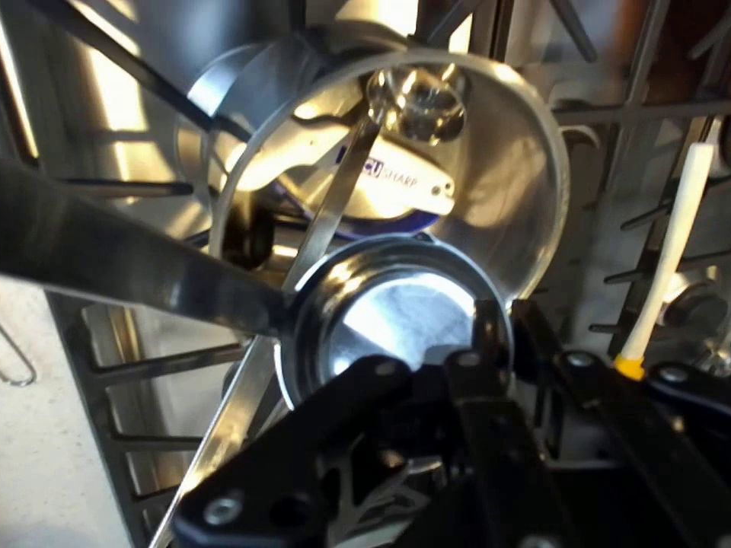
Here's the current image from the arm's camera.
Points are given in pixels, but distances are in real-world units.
- d(the point at (x=564, y=183), the point at (x=241, y=207)): 0.173 meters.
- closer to camera (the point at (x=564, y=183) vs the point at (x=269, y=177)): The point at (x=564, y=183).
- the point at (x=334, y=318) or the point at (x=515, y=186) farther away: The point at (x=515, y=186).
- depth margin the point at (x=61, y=441) over the point at (x=459, y=494): 0.349 meters.
